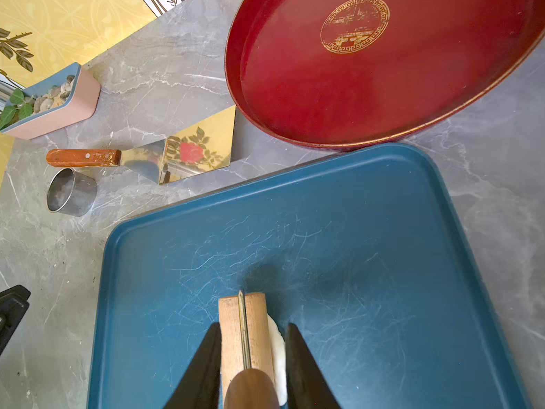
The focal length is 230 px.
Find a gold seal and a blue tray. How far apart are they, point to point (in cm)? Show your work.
Gold seal: at (356, 23), depth ≈ 25.8 cm
Blue tray: at (340, 234), depth ≈ 20.5 cm
Gap in the image plane ≈ 21.5 cm
Depth gap = 25.8 − 20.5 = 5.3 cm
Total distance = √(gap in the image plane² + depth gap²) = √(21.5² + 5.3²) = 22.1 cm
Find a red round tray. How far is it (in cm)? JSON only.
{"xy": [347, 70], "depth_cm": 24.6}
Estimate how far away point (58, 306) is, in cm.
33.1
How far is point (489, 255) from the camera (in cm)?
16.7
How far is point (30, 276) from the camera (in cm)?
37.8
